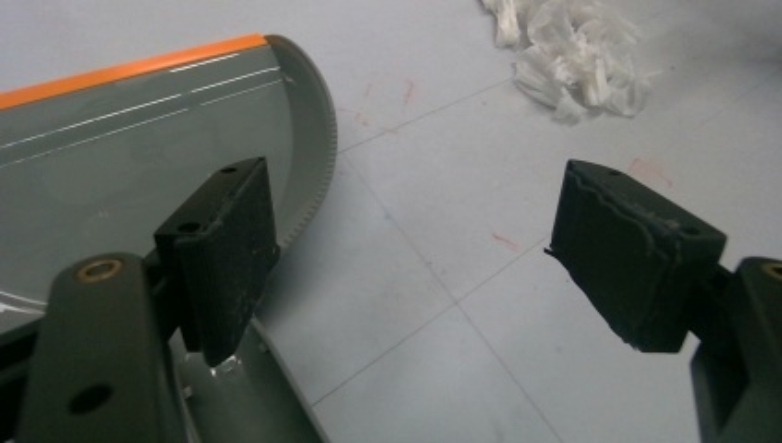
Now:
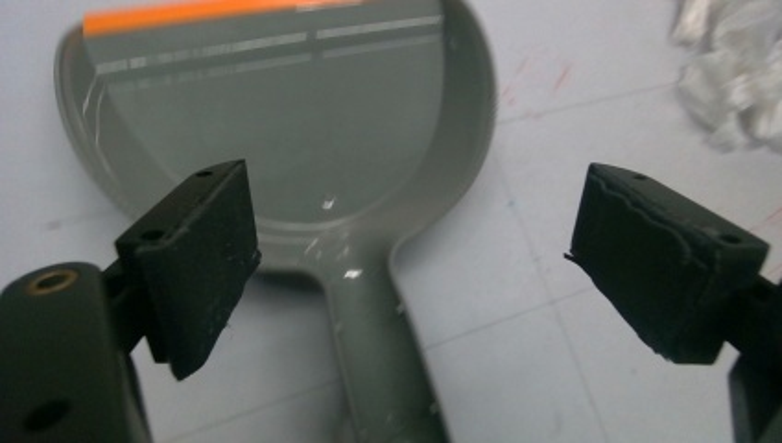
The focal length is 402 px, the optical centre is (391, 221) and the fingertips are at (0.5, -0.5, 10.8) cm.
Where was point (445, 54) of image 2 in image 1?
[287, 90]
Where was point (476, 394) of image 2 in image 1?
[399, 428]
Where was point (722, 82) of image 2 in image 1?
[545, 65]
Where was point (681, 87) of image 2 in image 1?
[517, 79]
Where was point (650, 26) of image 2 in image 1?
[475, 38]
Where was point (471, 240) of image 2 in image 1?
[354, 263]
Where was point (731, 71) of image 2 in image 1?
[550, 56]
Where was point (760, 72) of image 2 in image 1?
[571, 51]
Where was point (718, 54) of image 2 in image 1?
[536, 45]
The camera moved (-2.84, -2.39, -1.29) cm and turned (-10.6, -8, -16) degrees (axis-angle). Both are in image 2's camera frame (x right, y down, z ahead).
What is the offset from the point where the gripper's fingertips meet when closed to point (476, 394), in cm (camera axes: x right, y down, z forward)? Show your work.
In image 1: (399, 428)
Lens distortion: small
Corrected for the turn = (399, 428) rotated by (10.6, 8, 16) degrees = (409, 345)
Disparity in x = 409 - 476 = -67 px
Pixels from centre = 409 - 391 = 18 px
Depth = (focal length · move right - pixels from centre · move ahead) / disparity = (402 · (-2.84) - 18 · (-1.29)) / (-67) = (-1141.68 - (-23.22)) / (-67) = -1118.46 / (-67) = 16.7 cm
Right of the camera = (x - centre x) · depth / focal length = (476 - 391) · 16.7 / 402 = 3.5 cm
Down from the camera = (y - centre y) · depth / focal length = (394 - 221) · 16.7 / 402 = 7.2 cm
From the fingertips = (right, down, depth) - fingertips = (3.5, 7.2, 16.7) - (0.5, -0.5, 10.8) = (3.0, 7.7, 5.9) cm
Would the fingertips close on that exact spot? no
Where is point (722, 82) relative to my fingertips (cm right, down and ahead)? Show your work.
In image 1: (545, 65)
Lens distortion: small
Corrected for the turn = (545, 65) rotated by (10.6, 8, 16) degrees = (687, 24)
Disparity in y = 24 - 82 = -58 px
Pixels from centre = 24 - 221 = -197 px
Depth = (focal length · move down - pixels from centre · move ahead) / disparity = (402 · (-2.39) - (-197) · (-1.29)) / (-58) = (-960.78 - 254.13) / (-58) = -1214.91 / (-58) = 20.9 cm
Right of the camera ≈ 17.4 cm
Down from the camera ≈ -7.4 cm
From the fingertips = (right, down, depth) - fingertips = (17.4, -7.4, 20.9) - (0.5, -0.5, 10.8) = (16.9, -6.9, 10.1) cm
Would the fingertips close on that exact spot? no
